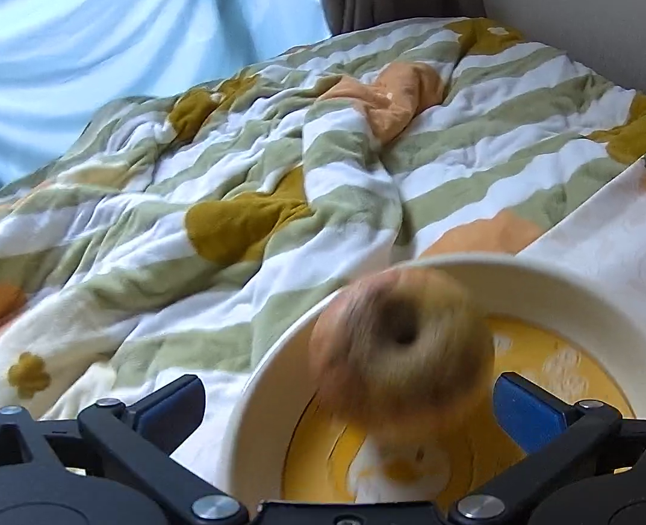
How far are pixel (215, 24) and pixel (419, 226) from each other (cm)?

98.6

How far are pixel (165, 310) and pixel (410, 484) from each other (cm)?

44.6

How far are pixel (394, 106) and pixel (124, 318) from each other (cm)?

52.3

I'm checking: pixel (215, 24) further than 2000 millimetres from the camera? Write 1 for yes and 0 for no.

0

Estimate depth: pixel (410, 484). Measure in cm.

17.0

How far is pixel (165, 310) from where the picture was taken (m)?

0.547

